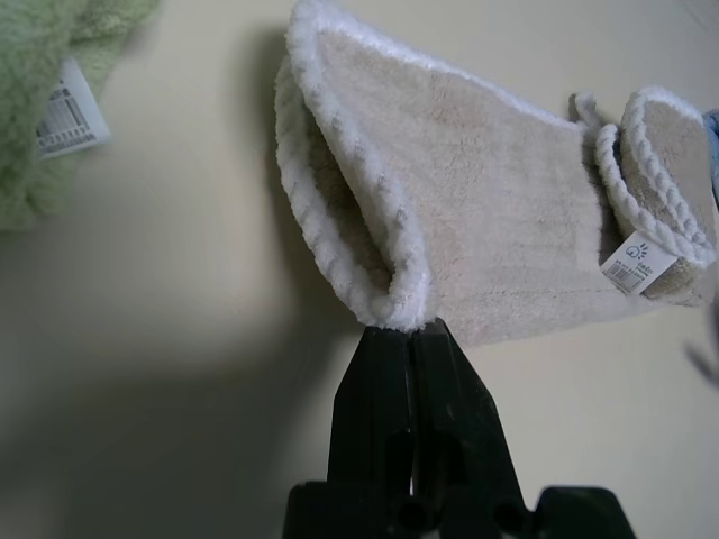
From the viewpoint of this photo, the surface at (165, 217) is 12.3 cm away.
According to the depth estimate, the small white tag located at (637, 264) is 25.7 cm from the camera.
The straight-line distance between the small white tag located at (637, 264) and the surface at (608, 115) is 15.0 cm.
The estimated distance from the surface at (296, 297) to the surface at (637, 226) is 21.5 cm.
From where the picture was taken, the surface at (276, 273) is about 14.1 cm away.
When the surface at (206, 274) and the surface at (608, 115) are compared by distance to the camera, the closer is the surface at (206, 274).
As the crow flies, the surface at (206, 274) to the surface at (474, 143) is 12.1 cm.
